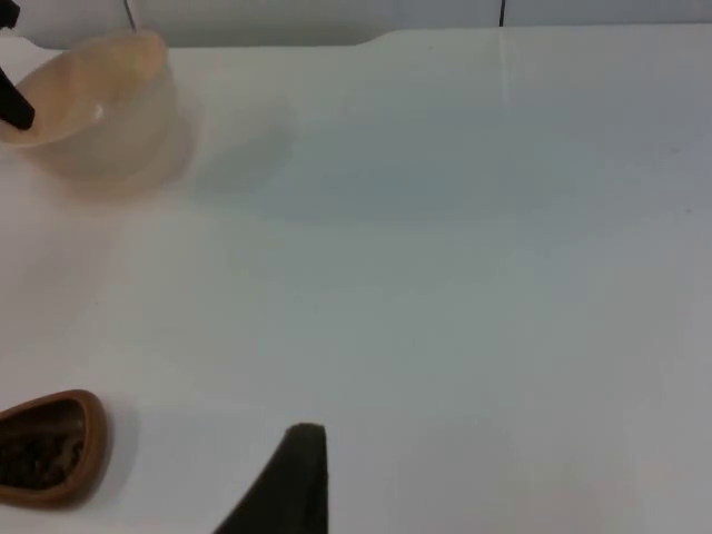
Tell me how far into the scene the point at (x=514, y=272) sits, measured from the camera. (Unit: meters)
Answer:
approximately 0.507 m
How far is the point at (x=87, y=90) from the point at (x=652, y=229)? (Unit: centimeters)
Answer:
approximately 48.5 cm
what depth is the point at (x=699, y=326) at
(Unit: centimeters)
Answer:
approximately 46.6 cm
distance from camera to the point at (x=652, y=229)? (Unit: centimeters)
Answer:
approximately 52.6 cm
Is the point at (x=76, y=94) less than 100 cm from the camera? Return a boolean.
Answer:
true
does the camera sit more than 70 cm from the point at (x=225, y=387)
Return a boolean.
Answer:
false
